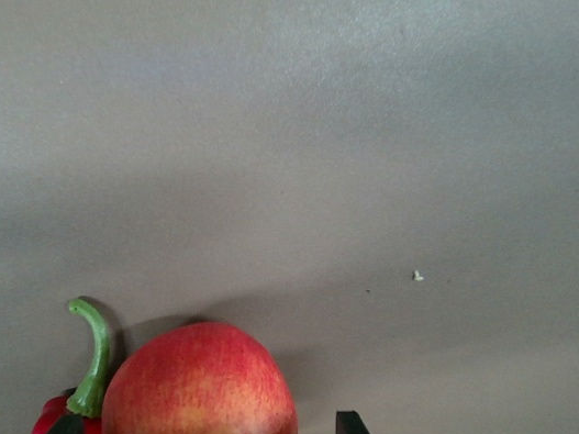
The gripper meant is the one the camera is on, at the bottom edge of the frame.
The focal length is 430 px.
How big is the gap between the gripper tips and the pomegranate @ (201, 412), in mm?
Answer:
The fingertips are 31 mm from the pomegranate @ (201, 412).
